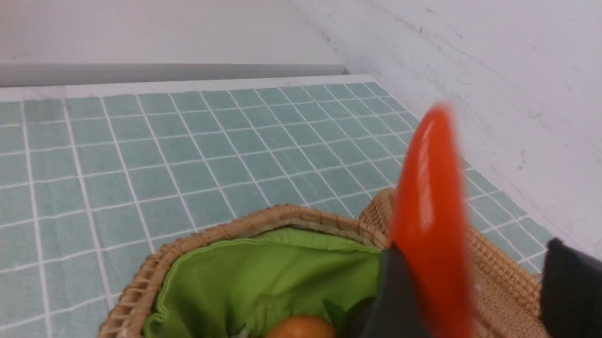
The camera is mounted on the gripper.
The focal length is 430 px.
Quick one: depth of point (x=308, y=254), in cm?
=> Somewhere near 26.7 cm.
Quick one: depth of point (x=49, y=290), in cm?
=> Somewhere near 34.0 cm.
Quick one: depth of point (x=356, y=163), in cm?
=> Somewhere near 57.9 cm.
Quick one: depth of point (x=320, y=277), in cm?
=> Somewhere near 27.6 cm.
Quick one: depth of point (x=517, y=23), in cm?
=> Somewhere near 52.3 cm.
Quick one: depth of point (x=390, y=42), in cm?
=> Somewhere near 70.7 cm.
